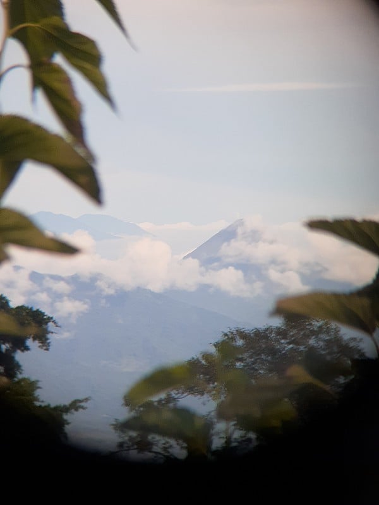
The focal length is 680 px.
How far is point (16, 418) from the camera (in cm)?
75.7
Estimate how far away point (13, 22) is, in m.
0.77
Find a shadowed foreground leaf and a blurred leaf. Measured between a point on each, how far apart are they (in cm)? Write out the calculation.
Shadowed foreground leaf: at (78, 53), depth ≈ 76.9 cm
Blurred leaf: at (173, 426), depth ≈ 74.5 cm
Gap in the image plane ≈ 43.0 cm
Depth gap = 76.9 − 74.5 = 2.4 cm
Distance = √(gap in the image plane² + depth gap²) = √(43.0² + 2.4²) = 43.1 cm
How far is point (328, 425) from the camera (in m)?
0.78
